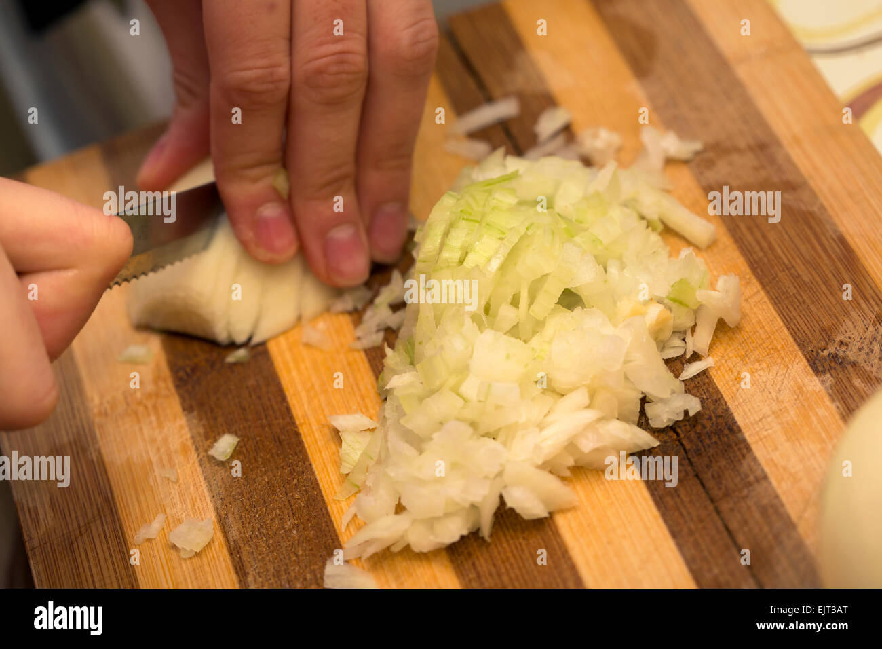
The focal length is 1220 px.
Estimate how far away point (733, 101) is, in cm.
36.4
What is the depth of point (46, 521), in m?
0.331
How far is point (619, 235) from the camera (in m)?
0.329
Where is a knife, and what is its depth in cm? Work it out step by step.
Pixel: (170, 229)
Edge pixels: (108, 287), (217, 193)
Apparent size = √((217 − 108)² + (287 − 193)²) = 144 px
Physical size ≈ 4.0 cm
Distance from the camera = focal length × physical size / apparent size = 1220 × 4.0 / 144 = 33.9 cm
